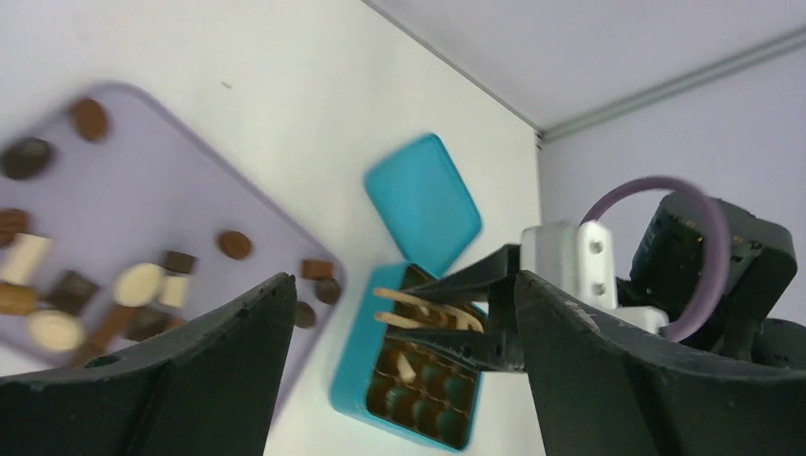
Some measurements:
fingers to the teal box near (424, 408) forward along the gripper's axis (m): 0.060
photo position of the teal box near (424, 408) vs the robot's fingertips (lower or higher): lower
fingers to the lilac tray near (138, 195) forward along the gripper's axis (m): 0.171
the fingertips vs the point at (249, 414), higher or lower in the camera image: higher
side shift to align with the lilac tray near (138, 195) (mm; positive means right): -234
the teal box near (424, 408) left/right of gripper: right
